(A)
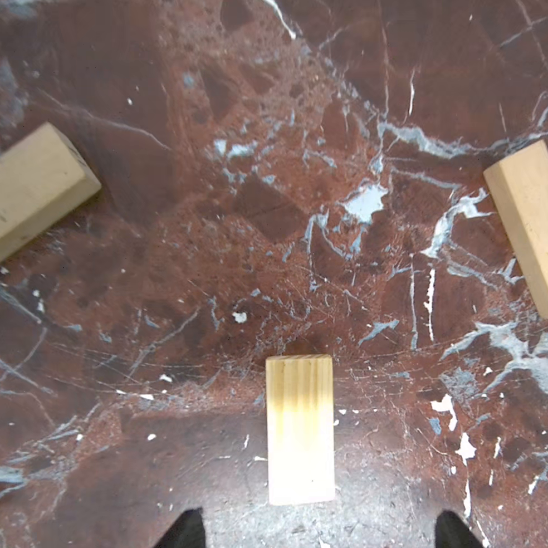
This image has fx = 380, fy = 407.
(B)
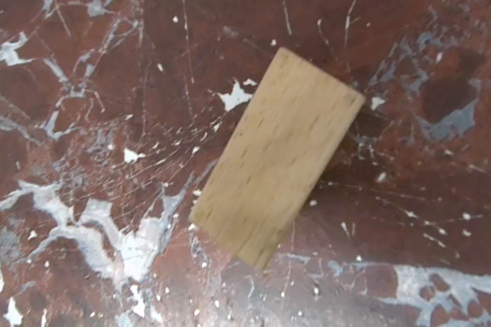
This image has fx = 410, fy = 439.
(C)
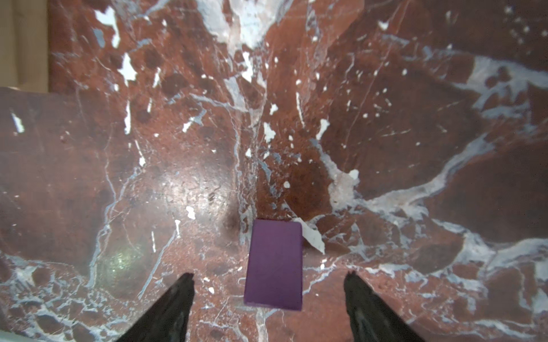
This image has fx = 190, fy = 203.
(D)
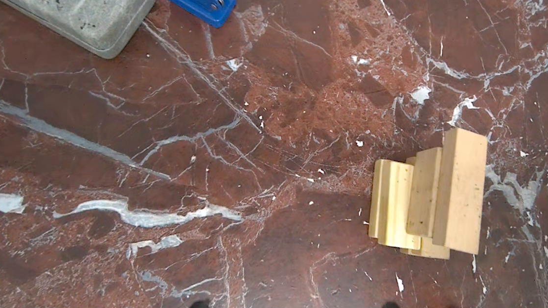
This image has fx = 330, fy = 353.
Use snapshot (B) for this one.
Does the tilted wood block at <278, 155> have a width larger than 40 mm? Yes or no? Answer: No.
